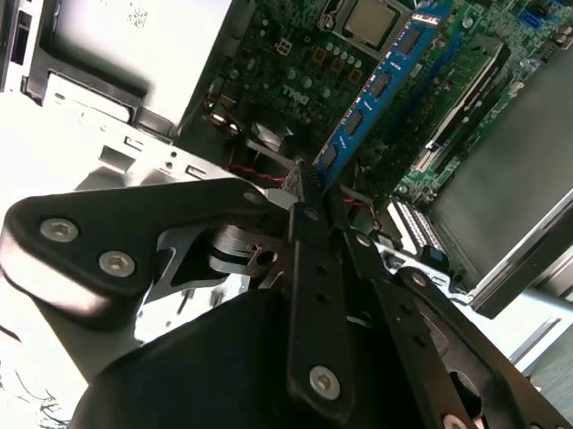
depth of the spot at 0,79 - 0.207m
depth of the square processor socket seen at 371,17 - 0.326m
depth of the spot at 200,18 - 0.203m
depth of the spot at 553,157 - 0.300m
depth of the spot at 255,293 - 0.088m
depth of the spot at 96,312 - 0.071m
